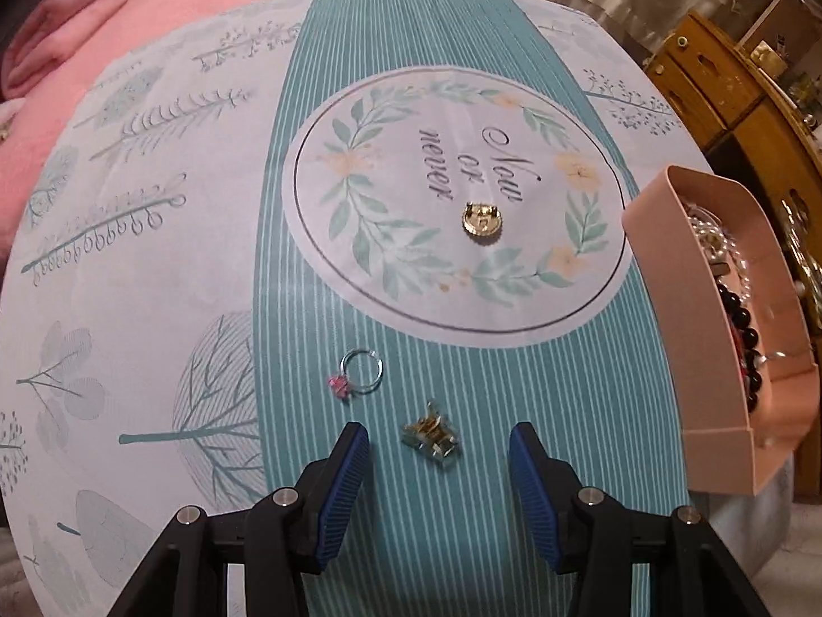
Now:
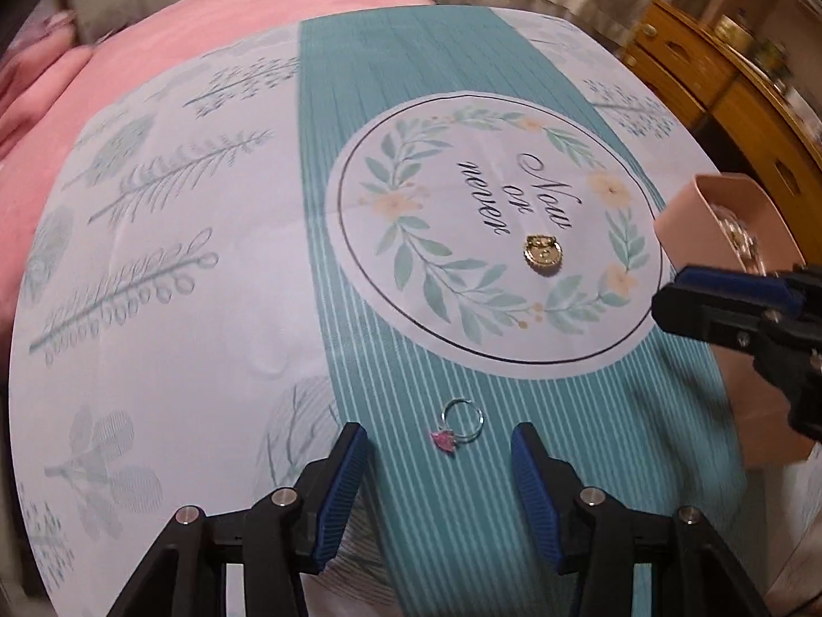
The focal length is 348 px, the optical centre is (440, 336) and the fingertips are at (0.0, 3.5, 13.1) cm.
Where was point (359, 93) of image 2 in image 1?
[347, 59]
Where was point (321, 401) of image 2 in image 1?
[240, 333]
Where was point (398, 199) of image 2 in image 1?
[352, 158]
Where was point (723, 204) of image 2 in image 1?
[706, 207]
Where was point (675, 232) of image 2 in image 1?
[640, 222]
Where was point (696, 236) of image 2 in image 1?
[661, 227]
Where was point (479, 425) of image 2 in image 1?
[377, 377]
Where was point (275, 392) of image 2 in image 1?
[206, 320]
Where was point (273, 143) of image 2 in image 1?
[257, 100]
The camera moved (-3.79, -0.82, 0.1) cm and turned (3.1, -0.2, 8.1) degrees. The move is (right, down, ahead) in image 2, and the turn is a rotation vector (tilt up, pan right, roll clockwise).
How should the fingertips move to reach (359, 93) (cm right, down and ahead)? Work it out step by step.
In image 1: (347, 59)
Lens distortion: too large to triangulate
Depth ≈ 19.8 cm
Right of the camera ≈ -5.7 cm
Down from the camera ≈ -17.2 cm
Offset = (right, down, depth) − fingertips = (-5.7, -17.2, 19.8) − (0.0, 3.5, 13.1) = (-5.7, -20.7, 6.7) cm
Between the fingers? no
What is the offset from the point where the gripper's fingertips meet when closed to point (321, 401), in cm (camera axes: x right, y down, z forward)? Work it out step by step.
In image 1: (240, 333)
Lens distortion: too large to triangulate
Depth ≈ 13.6 cm
Right of the camera ≈ -4.9 cm
Down from the camera ≈ 2.7 cm
Offset = (right, down, depth) − fingertips = (-4.9, 2.7, 13.6) − (0.0, 3.5, 13.1) = (-4.9, -0.8, 0.5) cm
Between the fingers? maybe
